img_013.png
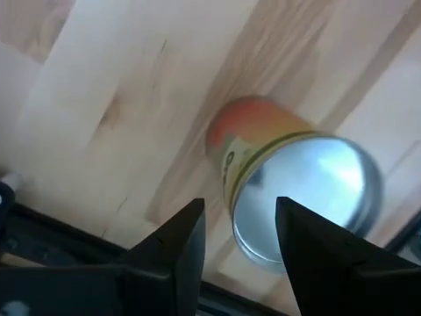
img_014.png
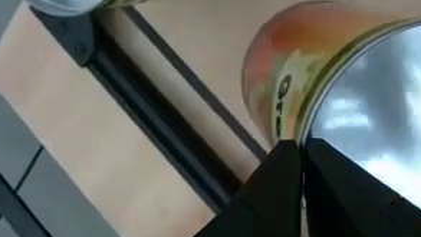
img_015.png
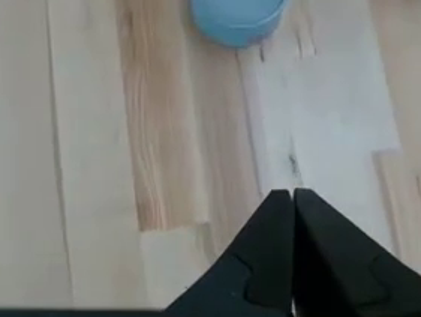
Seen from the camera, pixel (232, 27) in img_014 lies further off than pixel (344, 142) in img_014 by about 12.5 cm.
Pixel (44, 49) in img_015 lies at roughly 34.0 cm from the camera.
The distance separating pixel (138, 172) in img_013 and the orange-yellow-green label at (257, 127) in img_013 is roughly 11.4 cm.
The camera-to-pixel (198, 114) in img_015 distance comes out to 32.9 cm.
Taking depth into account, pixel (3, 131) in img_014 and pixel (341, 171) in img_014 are 183.3 cm apart.
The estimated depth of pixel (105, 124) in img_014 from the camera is 37.5 cm.
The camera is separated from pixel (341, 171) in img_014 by 8.5 cm.
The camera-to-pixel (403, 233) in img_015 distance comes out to 31.3 cm.
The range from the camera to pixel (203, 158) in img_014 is 32.5 cm.
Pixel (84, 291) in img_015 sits 31.0 cm from the camera.
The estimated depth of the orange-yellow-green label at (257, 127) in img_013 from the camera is 13.8 cm.
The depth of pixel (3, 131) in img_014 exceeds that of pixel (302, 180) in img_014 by 166.2 cm.
